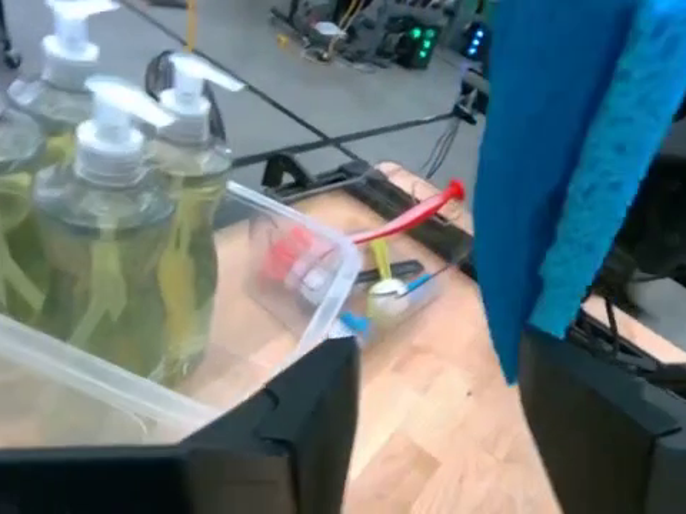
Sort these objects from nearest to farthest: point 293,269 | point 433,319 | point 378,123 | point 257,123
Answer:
point 293,269 → point 433,319 → point 257,123 → point 378,123

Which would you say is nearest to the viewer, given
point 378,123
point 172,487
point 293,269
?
point 172,487

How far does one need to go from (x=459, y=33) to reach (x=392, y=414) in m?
5.880

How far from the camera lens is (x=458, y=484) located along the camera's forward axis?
1.246ft

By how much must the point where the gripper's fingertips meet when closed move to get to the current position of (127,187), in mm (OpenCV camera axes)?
(-119, -52, 115)

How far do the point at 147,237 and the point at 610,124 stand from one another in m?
0.212

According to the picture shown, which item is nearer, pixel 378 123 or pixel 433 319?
pixel 433 319

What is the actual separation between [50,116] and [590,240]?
0.283 meters

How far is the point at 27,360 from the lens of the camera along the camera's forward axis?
0.213 meters

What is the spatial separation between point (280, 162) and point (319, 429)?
619 millimetres

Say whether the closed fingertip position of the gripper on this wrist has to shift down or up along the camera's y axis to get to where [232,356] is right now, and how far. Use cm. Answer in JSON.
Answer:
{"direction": "down", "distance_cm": 6.7}

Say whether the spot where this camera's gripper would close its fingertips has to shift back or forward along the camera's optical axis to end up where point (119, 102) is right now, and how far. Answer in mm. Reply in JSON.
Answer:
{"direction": "forward", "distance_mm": 94}

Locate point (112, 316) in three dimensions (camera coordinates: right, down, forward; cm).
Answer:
(-12.2, 3.2, 25.8)

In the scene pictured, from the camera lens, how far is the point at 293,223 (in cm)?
35.8

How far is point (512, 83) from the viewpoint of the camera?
0.090m

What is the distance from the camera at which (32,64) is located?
2332mm

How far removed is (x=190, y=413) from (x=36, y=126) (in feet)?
0.554

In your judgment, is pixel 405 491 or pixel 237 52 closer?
pixel 405 491

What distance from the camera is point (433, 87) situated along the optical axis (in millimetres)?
4369

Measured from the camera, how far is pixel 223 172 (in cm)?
28.3

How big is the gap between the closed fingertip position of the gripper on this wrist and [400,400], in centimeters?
34.6

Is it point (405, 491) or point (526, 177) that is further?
point (405, 491)

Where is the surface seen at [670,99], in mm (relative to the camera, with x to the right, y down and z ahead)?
(50, -24, 66)

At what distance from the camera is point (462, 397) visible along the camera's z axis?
0.455 meters

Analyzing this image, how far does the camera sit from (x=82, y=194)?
21.7 cm

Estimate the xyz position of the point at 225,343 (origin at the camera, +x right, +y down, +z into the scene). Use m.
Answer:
(-0.104, 0.077, 0.425)

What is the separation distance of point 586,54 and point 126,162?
19.8 cm
